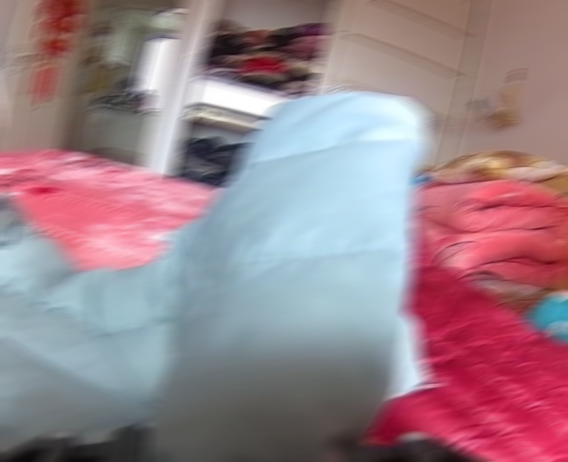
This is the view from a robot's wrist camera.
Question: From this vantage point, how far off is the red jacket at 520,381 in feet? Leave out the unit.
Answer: 0.9

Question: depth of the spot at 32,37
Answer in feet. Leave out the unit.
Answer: 7.3

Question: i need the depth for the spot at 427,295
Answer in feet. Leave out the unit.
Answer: 1.2

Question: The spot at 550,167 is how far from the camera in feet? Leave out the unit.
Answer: 4.0

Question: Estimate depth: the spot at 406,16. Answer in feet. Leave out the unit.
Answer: 7.9

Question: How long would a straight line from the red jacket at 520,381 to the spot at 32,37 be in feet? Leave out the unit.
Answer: 9.8

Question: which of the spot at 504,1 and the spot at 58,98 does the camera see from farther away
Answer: spot at 58,98

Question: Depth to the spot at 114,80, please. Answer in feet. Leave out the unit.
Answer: 13.2

